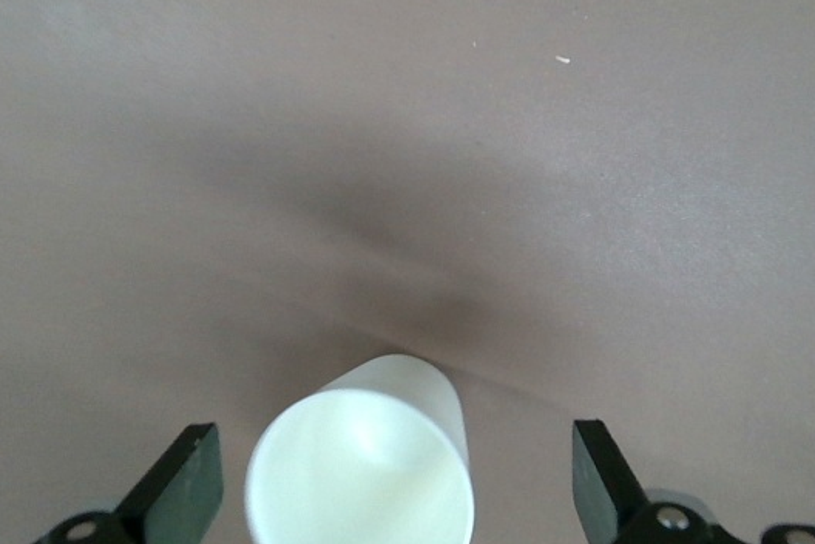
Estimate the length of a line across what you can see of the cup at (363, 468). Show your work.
Actual size ≈ 7.7 cm
Opposite edges: (249, 468), (468, 468)
Apparent size = 468 − 249 = 219 px
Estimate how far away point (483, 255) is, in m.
0.266
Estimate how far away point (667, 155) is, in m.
0.254
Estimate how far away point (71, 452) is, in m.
0.294
